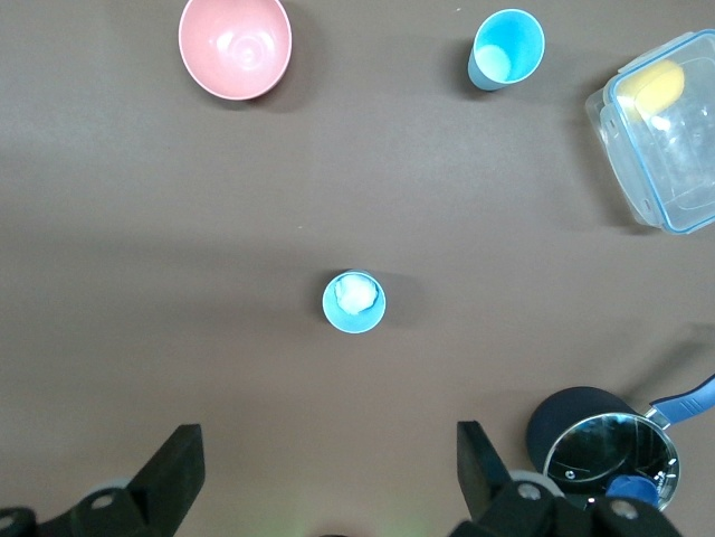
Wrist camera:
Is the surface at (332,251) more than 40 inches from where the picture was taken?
No.
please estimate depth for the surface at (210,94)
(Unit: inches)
Roughly 22.2 inches from the viewpoint.
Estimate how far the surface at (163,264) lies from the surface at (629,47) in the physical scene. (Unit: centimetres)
The distance is about 67.5 centimetres.
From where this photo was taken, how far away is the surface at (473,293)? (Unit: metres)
Its depth is about 0.598 metres.
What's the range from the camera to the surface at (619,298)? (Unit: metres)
0.589 metres, roughly.
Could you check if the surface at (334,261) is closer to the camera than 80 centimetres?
Yes.
